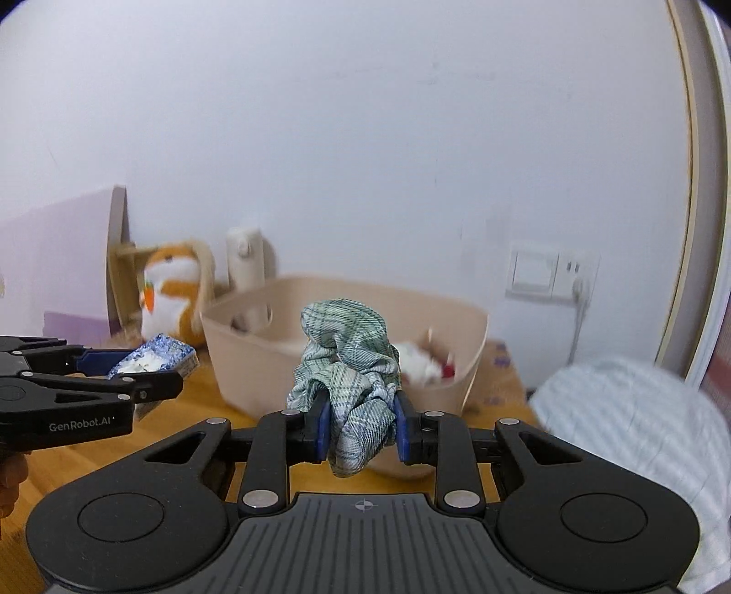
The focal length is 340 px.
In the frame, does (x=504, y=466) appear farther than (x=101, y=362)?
No

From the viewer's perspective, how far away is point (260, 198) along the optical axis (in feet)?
1.826

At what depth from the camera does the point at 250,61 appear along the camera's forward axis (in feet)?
1.503

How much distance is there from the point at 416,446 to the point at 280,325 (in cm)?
42.1

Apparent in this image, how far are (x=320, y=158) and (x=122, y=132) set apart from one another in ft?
1.618

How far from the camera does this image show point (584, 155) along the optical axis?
0.433 metres

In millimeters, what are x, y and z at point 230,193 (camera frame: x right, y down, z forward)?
(-244, -234, 560)

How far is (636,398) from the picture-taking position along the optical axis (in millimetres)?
337

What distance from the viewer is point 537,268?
52.0 cm

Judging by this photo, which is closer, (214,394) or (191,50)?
(214,394)

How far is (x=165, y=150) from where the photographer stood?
1.780 feet

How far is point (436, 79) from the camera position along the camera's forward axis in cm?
43.5

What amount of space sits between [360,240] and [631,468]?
51.9 centimetres

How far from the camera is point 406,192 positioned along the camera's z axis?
517 millimetres

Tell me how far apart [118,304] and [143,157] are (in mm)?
318

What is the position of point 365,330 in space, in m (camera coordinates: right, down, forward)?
(0.001, 0.004, 0.144)

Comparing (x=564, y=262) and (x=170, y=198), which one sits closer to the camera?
(x=564, y=262)

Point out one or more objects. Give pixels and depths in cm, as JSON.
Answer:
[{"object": "container", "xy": [462, 329], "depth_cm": 40.2}, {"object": "green checked cloth", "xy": [350, 366], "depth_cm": 13.8}, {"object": "wall socket", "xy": [568, 278], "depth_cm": 51.3}, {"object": "striped blanket", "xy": [631, 421], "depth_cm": 31.5}]
